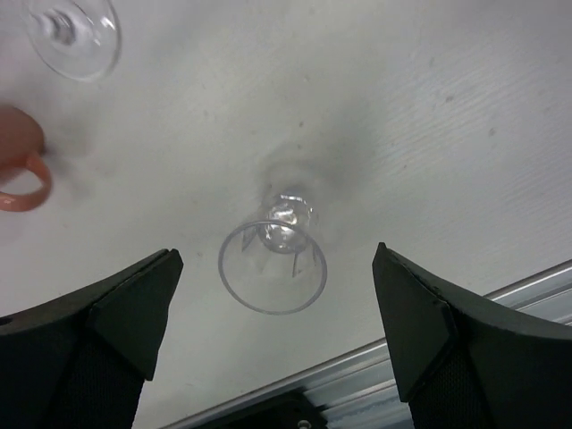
camera depth of the point at (259, 47):
22.0 cm
camera depth of the point at (343, 239):
26.6 cm
camera depth of the point at (195, 212):
27.4 cm
camera depth of the point at (383, 63):
21.4 cm
